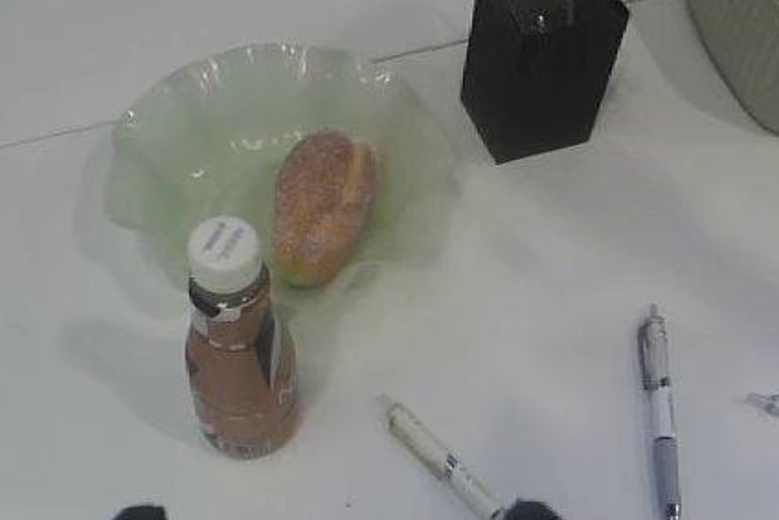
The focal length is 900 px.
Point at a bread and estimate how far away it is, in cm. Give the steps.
Pixel: (327, 180)
Opposite edges: (295, 283), (344, 135)
Apparent size = √((344 − 295)² + (283 − 135)²) = 156 px
Real size ≈ 9.8 cm
Distance = focal length × real size ÷ apparent size = 900 × 9.8 ÷ 156 = 56.5 cm
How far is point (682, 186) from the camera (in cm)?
61.8
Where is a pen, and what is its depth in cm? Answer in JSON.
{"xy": [654, 351], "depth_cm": 53.6}
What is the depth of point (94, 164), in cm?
64.0
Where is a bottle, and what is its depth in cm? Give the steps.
Pixel: (237, 351)
Opposite edges: (186, 341), (289, 334)
Apparent size = √((289 − 186)² + (341 − 334)²) = 103 px
Real size ≈ 5.1 cm
Distance = focal length × real size ÷ apparent size = 900 × 5.1 ÷ 103 = 44.6 cm
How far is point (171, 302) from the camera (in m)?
0.57
